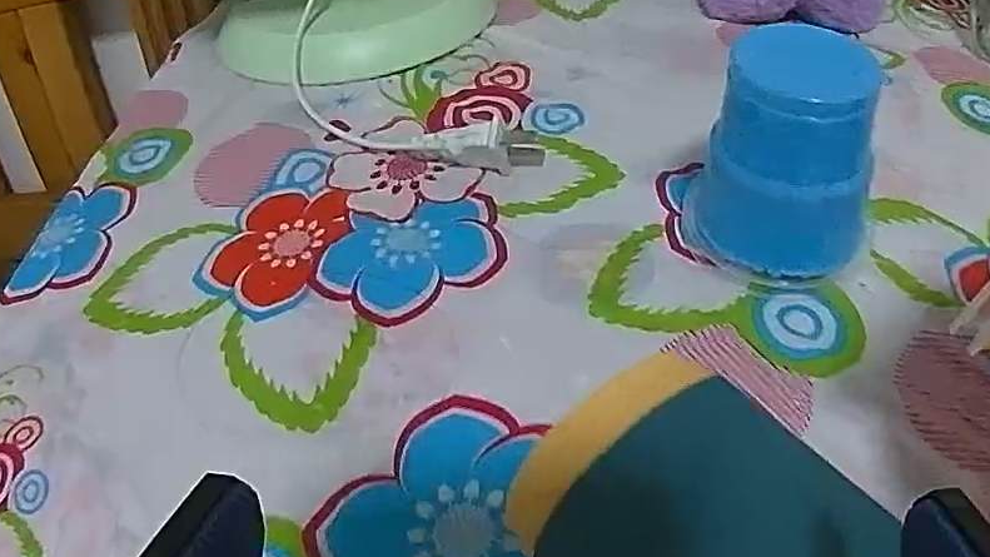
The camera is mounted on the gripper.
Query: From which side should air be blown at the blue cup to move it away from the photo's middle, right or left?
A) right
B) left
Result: B
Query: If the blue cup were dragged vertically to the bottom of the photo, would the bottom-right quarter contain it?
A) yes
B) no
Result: A
